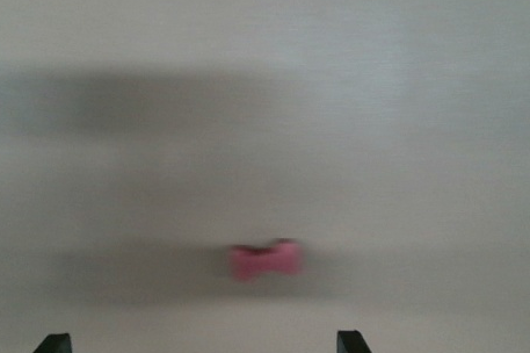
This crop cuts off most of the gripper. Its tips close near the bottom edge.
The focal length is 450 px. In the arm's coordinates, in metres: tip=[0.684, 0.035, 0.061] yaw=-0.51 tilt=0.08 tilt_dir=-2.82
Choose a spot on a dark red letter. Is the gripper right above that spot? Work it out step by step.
Dark red letter: at (266, 259)
Spot straight below the gripper: (220, 269)
Gap right in the picture ≈ 0.024 m
Gap up in the picture ≈ 0.006 m
Picture right, in the arm's axes = (cos(yaw), sin(yaw)) = (cos(-0.51), sin(-0.51)) = (0.873, -0.488)
Picture up, in the arm's axes = (-sin(yaw), cos(yaw)) = (0.488, 0.873)
Move = gap right · picture right + gap up · picture up = 0.024 · (0.873, -0.488) + 0.006 · (0.488, 0.873) = (0.024, -0.006) m
New position = tip + move = (0.684, 0.035) + (0.024, -0.006) = (0.708, 0.029) m
Length of the move = √(0.024² + (-0.006)²) = 0.025 m
Lined up (within 0.02 m)? 0.025 ≥ 0.02, so no
